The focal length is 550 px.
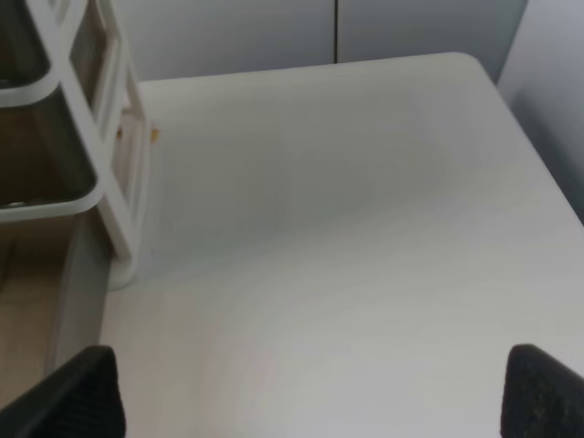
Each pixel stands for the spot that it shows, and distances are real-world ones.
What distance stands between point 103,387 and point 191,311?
0.938ft

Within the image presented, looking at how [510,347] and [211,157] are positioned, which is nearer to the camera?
[510,347]

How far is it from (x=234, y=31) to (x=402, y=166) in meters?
0.266

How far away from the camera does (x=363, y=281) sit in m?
0.402

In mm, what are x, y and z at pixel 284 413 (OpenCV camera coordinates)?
(-4, 117, 338)

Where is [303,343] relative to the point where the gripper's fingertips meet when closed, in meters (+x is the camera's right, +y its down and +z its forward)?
(0.004, 0.051, 0.251)

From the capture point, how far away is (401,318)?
0.378 m

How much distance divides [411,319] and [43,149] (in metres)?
0.256

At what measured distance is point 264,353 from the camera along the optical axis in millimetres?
368

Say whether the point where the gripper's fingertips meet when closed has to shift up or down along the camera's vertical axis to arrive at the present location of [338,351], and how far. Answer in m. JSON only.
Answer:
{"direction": "down", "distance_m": 0.055}

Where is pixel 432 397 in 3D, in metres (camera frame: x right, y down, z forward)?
(0.087, 0.107, 0.338)

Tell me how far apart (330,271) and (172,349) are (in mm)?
125

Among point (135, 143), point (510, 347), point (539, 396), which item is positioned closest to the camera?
point (539, 396)

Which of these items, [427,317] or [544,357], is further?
[427,317]

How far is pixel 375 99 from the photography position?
1.800 feet

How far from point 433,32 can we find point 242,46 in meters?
0.221

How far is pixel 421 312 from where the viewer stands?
380 millimetres

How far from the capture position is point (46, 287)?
0.406m

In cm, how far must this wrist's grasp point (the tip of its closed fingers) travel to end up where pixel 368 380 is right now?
24.4

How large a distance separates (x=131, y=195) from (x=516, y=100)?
47.4 cm

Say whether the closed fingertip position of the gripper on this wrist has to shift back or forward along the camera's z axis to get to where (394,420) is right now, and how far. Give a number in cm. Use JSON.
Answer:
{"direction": "forward", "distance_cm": 21.0}

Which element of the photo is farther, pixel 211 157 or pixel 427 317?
pixel 211 157

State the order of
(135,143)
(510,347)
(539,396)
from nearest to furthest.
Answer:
(539,396) → (510,347) → (135,143)

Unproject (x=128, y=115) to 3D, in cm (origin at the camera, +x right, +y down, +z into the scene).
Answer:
(-14.7, -9.8, 50.4)

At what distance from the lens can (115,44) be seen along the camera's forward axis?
44.3cm

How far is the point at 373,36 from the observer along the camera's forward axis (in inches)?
25.02

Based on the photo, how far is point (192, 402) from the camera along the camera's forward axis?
34.8 centimetres
